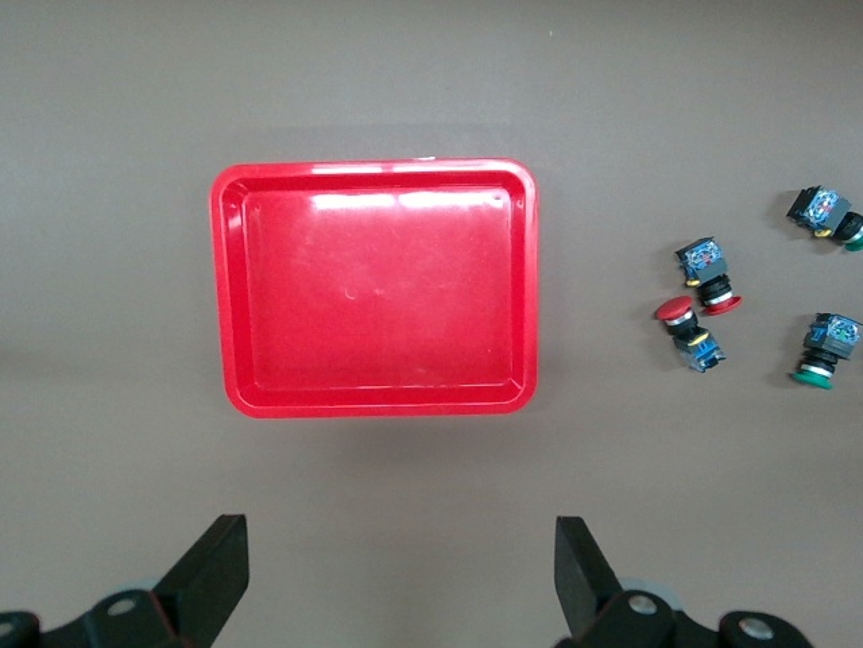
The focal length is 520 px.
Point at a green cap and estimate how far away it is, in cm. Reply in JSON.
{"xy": [804, 377], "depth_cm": 56.3}
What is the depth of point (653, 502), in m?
0.604
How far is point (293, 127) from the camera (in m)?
0.541
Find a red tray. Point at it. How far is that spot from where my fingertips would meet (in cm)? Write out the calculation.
Where the fingertips would meet: pixel (402, 527), depth ≈ 16.4 cm
Red tray: pixel (375, 282), depth ≈ 56.4 cm
Ahead = object depth - fingertip depth = 56.4 - 16.4 = 40.0 cm
Right of the fingertips ≈ -5.4 cm
Down from the fingertips ≈ -11.3 cm
Straight-line distance = √(ahead² + right² + down²) = √(40.0² + (-5.4)² + (-11.3)²) = 41.9 cm
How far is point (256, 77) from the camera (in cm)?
53.4
